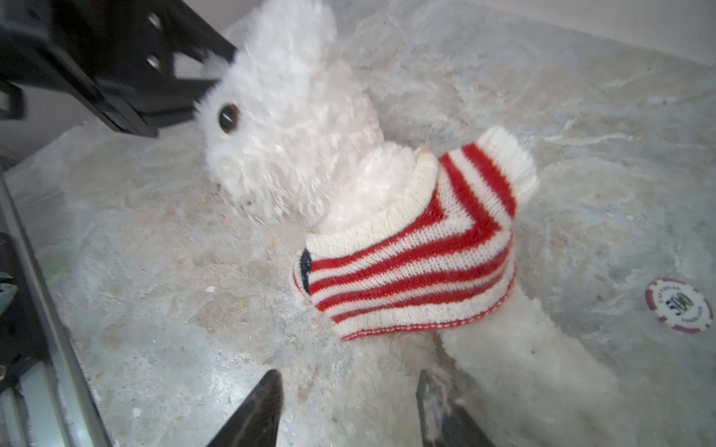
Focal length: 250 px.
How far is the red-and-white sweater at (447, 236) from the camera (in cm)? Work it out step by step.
Actual size ≈ 14.1 cm
Edge pixels: (335, 322), (535, 169)
Size in the image = √((535 - 335)² + (322 - 169)²) = 252 px
Depth = focal length × actual size / size in the image = 250 × 14.1 / 252 = 14.0 cm
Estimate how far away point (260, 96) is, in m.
0.15
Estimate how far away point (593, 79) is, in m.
0.32
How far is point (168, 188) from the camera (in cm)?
33.1
